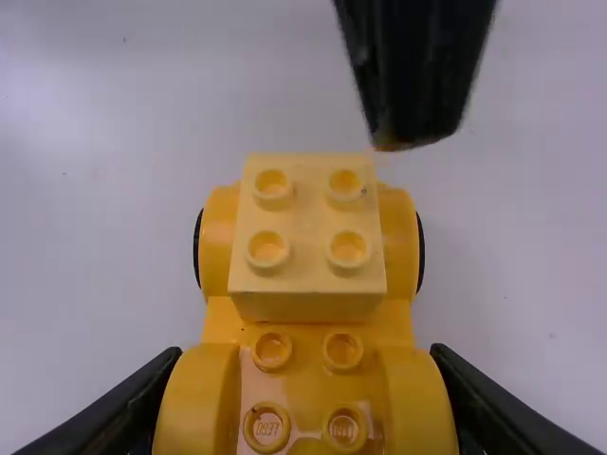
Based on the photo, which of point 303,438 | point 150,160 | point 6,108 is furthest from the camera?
point 6,108

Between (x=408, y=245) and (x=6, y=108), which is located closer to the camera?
(x=408, y=245)

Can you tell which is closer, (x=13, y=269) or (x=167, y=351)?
(x=167, y=351)

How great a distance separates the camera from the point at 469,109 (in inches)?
6.64

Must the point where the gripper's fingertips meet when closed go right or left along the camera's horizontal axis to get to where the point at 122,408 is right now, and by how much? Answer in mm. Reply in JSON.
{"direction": "left", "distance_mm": 32}

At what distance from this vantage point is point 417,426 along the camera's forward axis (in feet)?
0.227

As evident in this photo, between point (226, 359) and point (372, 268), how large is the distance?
37 millimetres

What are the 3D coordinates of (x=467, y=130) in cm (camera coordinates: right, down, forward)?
(7.0, -4.4, 16.1)

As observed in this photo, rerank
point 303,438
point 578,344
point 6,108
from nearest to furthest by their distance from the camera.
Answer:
point 303,438, point 578,344, point 6,108

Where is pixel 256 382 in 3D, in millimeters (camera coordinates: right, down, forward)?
(-11, 34, 85)

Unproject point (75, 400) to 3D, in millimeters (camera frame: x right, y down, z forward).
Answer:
(-63, 46, 101)

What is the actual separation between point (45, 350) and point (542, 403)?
0.142 m

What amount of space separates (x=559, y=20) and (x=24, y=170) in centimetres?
28.6

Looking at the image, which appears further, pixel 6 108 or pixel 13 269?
pixel 6 108

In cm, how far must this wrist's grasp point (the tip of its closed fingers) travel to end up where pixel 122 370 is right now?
5.4

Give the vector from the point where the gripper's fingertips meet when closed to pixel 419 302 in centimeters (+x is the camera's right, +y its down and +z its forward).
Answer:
(3.5, -1.3, 2.1)

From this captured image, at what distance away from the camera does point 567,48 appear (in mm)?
195

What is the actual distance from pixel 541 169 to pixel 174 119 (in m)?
0.157

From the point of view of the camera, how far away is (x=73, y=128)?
168 mm

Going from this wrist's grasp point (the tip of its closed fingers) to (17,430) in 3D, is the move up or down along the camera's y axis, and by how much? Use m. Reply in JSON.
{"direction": "down", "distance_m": 0.018}

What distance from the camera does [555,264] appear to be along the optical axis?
122mm

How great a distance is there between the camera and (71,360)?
0.353ft

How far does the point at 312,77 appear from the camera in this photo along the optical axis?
18.6 centimetres

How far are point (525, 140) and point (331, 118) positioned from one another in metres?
0.083

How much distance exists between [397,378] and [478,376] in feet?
0.051

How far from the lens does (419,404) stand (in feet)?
0.234

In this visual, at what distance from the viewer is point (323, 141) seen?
15.8 centimetres
